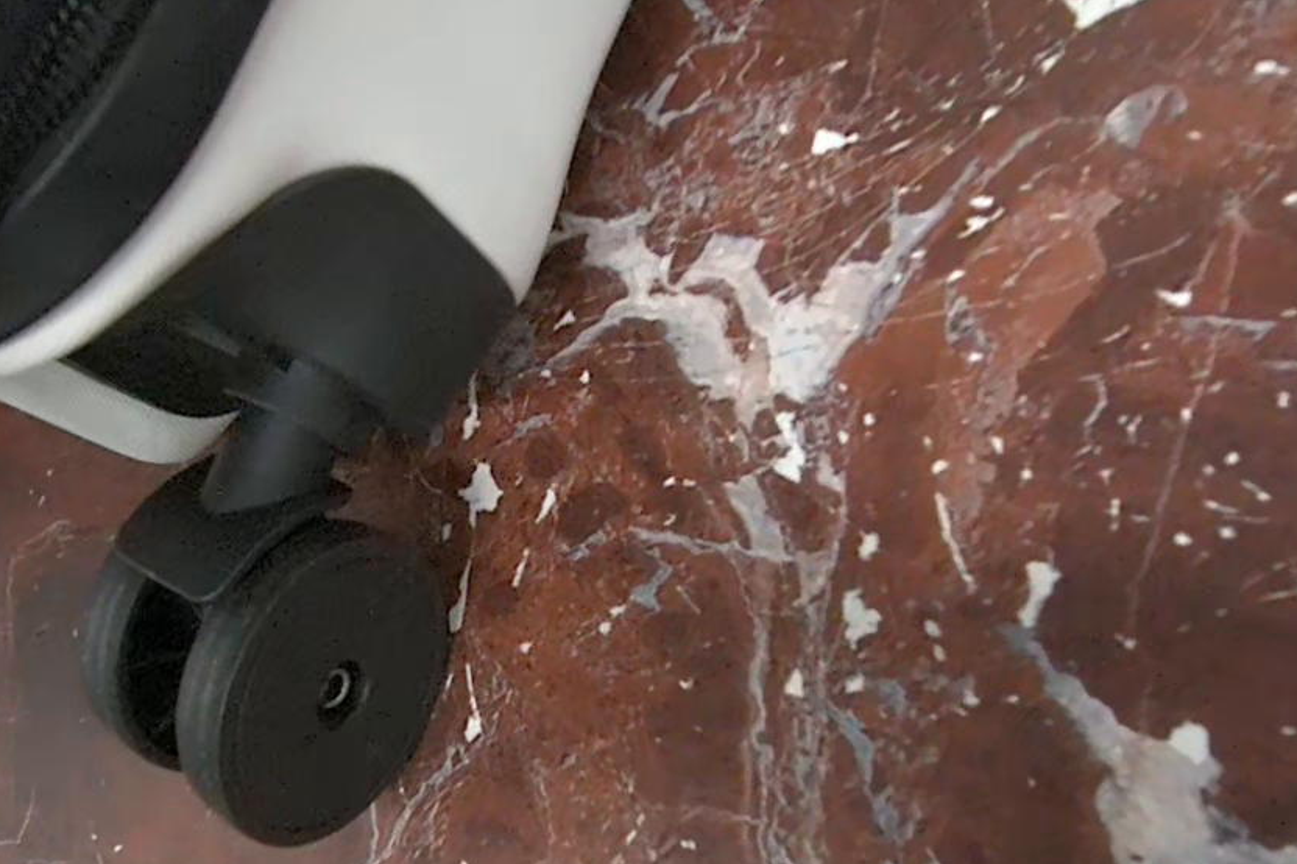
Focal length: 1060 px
### If a background remover erased everything farther away than the nearer of the black wheel at (321, 654) and the zipper at (83, 36), would the black wheel at (321, 654) be erased?
Yes

### Reading the picture upward from its lower edge, which comes last, the zipper at (83, 36) or the black wheel at (321, 654)?
The zipper

### Pulled directly away from the camera, would the black wheel at (321, 654) lead the way ahead of the zipper at (83, 36)?
Yes

### If pixels are streamed from the bottom row upward, does the zipper at (83, 36) arrive before the black wheel at (321, 654)?
No

### If the arm is centered on the black wheel at (321, 654) and needs to be centered on the zipper at (83, 36), does it move left or right in the camera view?
Left

